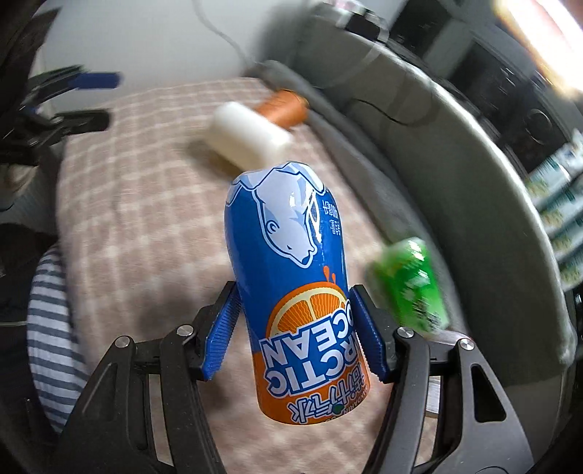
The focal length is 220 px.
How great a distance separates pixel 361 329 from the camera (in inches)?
3.43

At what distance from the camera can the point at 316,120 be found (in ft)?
1.214

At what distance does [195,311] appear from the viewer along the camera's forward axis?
0.189 m

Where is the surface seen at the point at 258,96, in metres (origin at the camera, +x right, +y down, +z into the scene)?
(-0.072, -0.277, 0.399)

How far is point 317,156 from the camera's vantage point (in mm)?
353

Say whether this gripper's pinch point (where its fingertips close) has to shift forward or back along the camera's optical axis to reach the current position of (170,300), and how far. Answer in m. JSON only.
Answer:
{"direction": "forward", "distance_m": 0.056}

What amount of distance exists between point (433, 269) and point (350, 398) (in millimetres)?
239

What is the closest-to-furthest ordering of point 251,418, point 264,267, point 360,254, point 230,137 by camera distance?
point 264,267
point 251,418
point 230,137
point 360,254

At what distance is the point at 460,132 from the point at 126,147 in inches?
18.18

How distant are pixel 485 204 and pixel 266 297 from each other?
11.38 inches

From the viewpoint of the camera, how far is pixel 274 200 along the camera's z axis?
0.094 metres

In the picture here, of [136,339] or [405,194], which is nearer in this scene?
[136,339]

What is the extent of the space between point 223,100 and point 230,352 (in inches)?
16.09

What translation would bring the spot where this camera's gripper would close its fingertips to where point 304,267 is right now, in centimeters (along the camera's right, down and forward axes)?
(0.4, -2.2, -4.2)

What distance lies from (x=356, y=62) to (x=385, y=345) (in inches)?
16.37

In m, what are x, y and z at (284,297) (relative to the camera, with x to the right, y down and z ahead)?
(-0.003, 0.026, 0.084)

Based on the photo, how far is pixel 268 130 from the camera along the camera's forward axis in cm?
24.4

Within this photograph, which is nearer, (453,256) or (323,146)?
(453,256)

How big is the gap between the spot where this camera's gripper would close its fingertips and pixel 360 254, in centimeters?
17.9

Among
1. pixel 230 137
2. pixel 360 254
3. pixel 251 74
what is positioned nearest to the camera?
pixel 230 137

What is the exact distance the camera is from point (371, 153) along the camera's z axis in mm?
326

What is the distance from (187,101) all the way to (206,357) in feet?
1.387

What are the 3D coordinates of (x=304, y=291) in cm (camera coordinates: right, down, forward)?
(0.4, 2.3, 8.5)

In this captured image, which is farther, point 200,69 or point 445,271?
point 200,69

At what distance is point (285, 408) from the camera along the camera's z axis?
0.071 metres

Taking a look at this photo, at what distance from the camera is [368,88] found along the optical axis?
30.5cm

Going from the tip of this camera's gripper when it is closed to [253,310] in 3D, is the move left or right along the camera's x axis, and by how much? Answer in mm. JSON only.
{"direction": "left", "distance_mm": 18}
